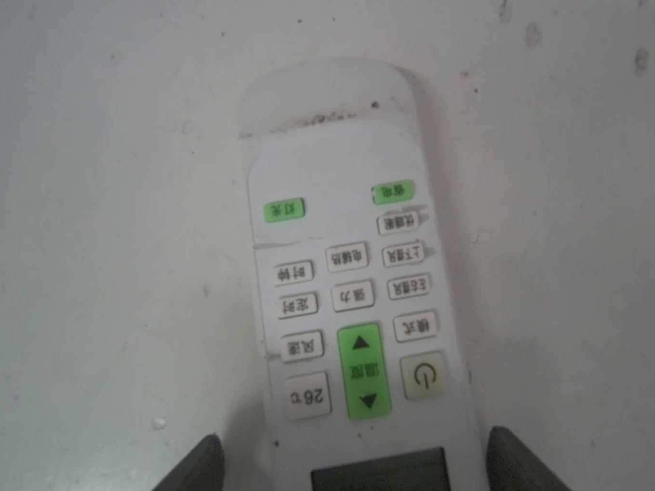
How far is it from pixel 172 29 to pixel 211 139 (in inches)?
1.75

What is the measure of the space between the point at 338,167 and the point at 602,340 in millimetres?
96

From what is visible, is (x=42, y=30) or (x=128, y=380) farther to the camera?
(x=42, y=30)

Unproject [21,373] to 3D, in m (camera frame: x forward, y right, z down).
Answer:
(0.103, -0.094, 0.038)

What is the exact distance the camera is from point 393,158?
0.098m

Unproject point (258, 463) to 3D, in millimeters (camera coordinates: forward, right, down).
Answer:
(93, -20, 61)

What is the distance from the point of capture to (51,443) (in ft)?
0.320

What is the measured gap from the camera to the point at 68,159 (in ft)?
0.389

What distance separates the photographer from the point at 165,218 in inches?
4.39

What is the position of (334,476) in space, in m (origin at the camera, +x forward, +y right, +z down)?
(0.076, 0.002, 0.054)

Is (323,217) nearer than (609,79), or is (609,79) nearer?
(323,217)

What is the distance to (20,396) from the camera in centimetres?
10.1

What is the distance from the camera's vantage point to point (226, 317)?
10.3cm

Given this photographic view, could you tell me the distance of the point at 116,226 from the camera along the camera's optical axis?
11.2 cm

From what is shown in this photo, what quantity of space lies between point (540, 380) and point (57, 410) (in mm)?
148

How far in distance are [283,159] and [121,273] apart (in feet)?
0.209

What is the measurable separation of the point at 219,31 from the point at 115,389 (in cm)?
12.1

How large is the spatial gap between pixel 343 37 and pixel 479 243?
86 mm

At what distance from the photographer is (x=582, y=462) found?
8.7cm

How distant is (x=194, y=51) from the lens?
12.6cm

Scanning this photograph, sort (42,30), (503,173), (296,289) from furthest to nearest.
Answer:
(42,30) → (503,173) → (296,289)

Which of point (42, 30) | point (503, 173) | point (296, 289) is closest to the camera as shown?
point (296, 289)

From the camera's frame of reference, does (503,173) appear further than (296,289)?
Yes
